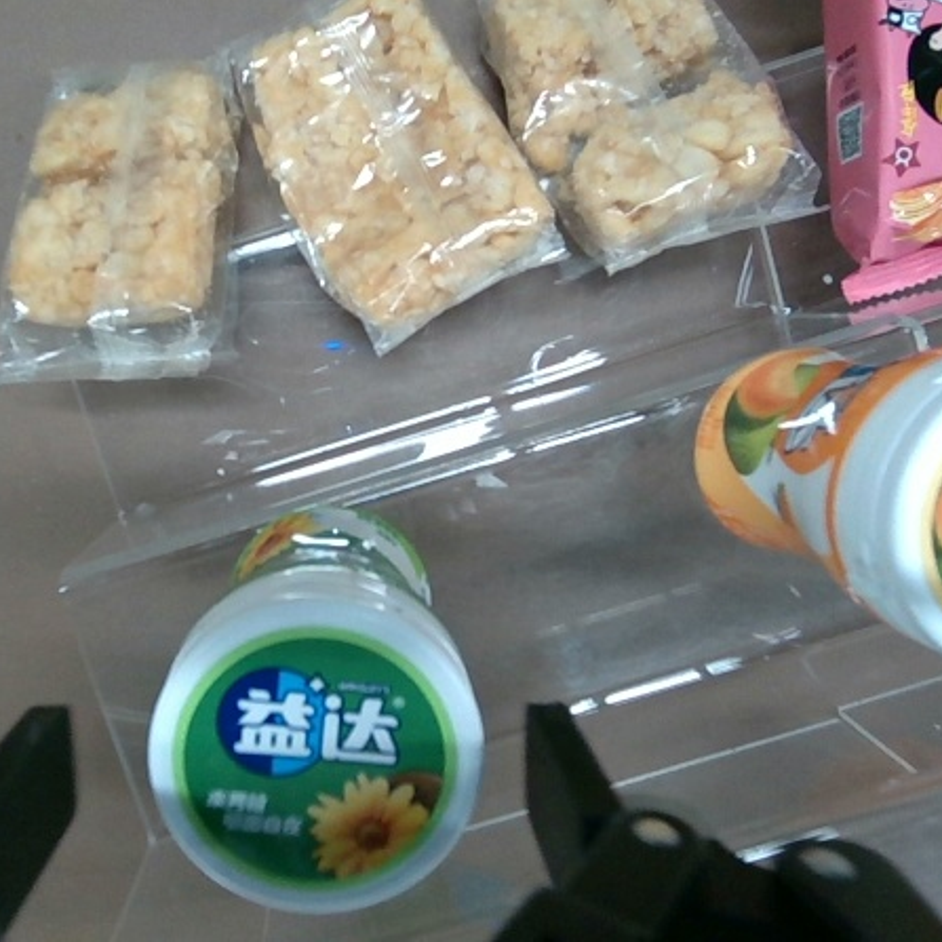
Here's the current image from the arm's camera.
Do you know how wide the green gum is? No need to be exact.
I'd estimate 6cm.
Tell me how far it is between the orange-lidded canister at x=907, y=498 and the green gum at x=315, y=732. No need to be exact.
Just about 10cm.
